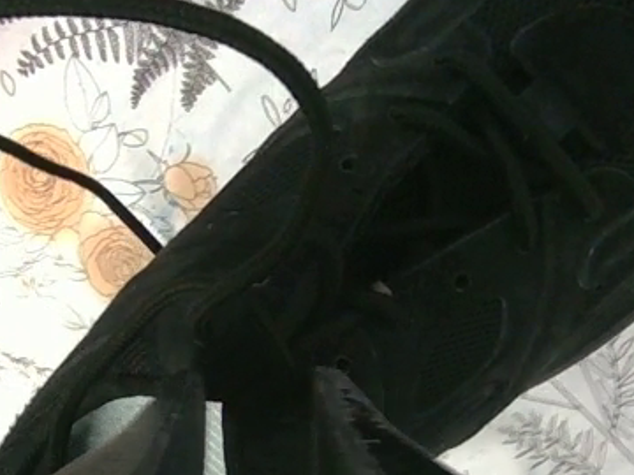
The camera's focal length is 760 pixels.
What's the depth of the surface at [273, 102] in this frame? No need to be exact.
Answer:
25 centimetres
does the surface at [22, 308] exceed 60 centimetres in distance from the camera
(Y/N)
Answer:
N
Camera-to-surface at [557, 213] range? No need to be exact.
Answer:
16 centimetres
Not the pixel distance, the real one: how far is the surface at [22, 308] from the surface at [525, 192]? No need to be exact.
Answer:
20 centimetres
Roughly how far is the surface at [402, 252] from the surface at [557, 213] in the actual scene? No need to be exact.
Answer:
3 centimetres
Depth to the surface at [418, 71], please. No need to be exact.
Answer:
16 centimetres
